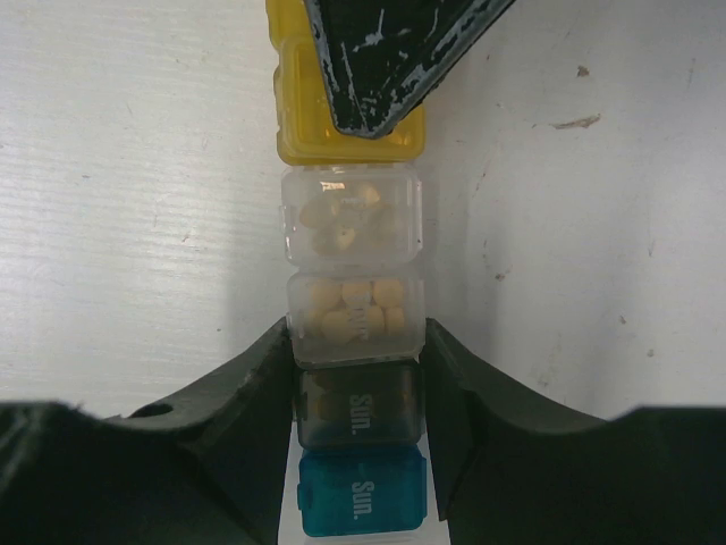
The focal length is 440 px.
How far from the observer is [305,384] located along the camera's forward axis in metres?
0.13

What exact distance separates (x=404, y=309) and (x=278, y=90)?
0.238 feet

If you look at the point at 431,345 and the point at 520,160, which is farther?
the point at 520,160

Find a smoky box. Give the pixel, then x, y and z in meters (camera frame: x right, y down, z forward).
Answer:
(357, 411), at (-0.002, 0.040, 0.131)

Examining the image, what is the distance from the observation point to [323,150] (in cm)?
12.0

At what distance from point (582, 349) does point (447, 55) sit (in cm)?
12.1

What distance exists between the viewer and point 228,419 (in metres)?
0.07

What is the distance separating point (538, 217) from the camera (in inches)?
5.89

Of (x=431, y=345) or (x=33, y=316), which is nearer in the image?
(x=431, y=345)

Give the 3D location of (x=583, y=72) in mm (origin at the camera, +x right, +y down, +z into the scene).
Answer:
(72, -67, 144)

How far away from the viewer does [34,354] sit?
0.499 feet

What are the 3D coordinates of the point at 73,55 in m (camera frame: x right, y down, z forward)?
(-0.093, -0.070, 0.139)

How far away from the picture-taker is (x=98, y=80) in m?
0.14

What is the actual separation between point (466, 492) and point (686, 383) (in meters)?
0.12

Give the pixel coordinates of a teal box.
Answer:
[363,500]

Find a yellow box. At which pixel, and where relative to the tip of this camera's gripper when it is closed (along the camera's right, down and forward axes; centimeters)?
(297, 134), offset (-1.7, -5.6, -3.0)

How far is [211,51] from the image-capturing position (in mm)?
140

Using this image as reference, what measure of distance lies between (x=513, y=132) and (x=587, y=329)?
0.07m

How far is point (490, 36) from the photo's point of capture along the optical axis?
5.59 inches
